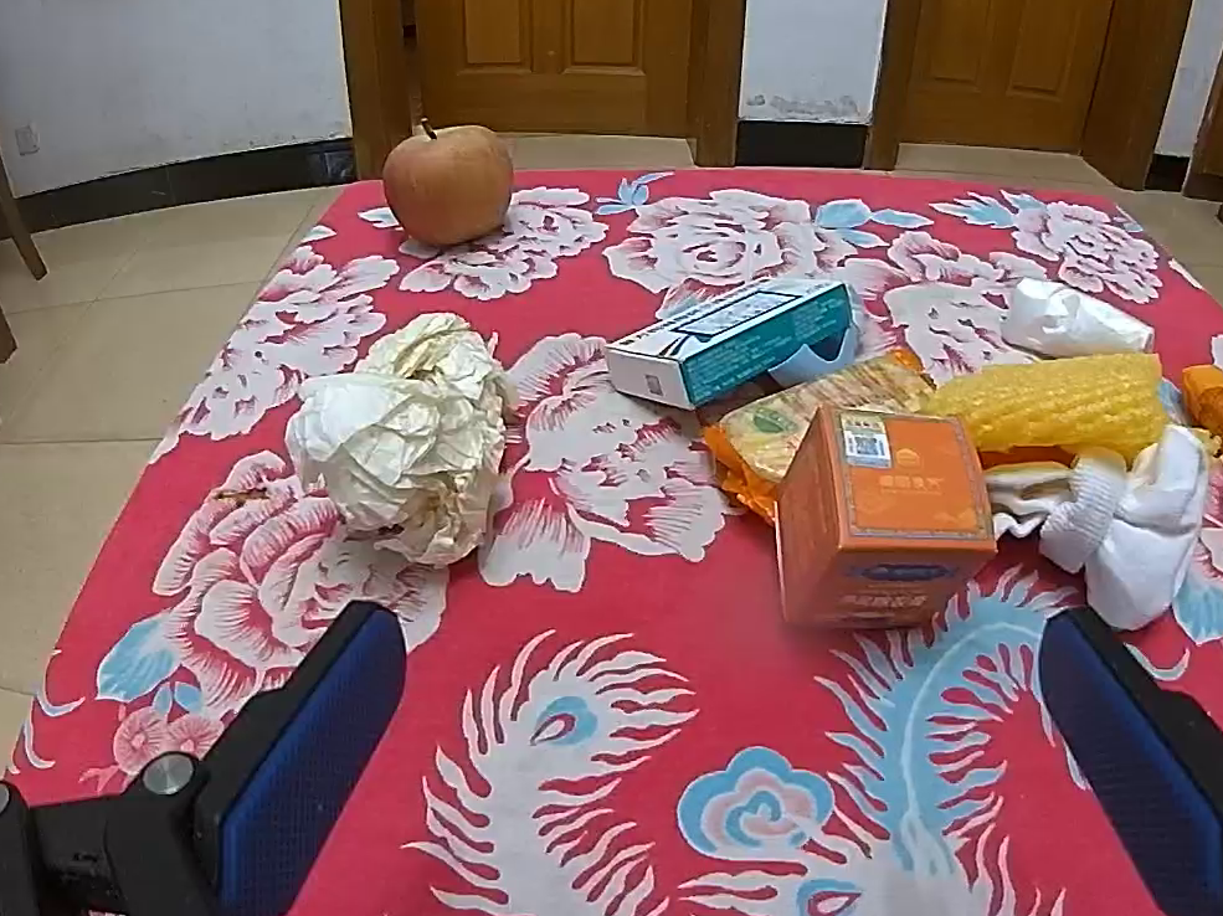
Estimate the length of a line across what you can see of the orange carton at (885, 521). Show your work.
Actual size ≈ 5.9 cm
Opposite edges: (883, 626), (889, 414)
Size in pixels = √((889 - 883)² + (626 - 414)²) = 212 px
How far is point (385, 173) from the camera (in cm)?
35.8
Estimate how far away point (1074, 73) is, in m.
2.126
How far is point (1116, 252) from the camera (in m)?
0.442
